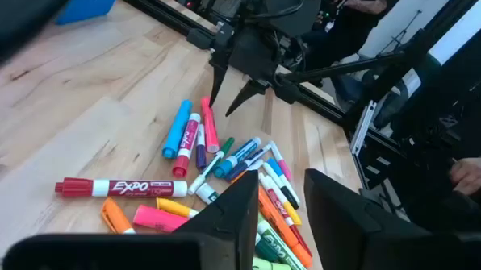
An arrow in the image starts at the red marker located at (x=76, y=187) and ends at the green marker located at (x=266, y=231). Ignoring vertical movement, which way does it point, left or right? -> Right.
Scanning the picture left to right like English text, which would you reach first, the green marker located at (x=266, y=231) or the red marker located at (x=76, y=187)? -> The red marker.
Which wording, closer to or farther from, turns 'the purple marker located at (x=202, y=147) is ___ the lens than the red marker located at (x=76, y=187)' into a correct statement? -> Farther from.
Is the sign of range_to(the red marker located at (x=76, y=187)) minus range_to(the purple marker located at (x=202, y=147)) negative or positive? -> Negative.
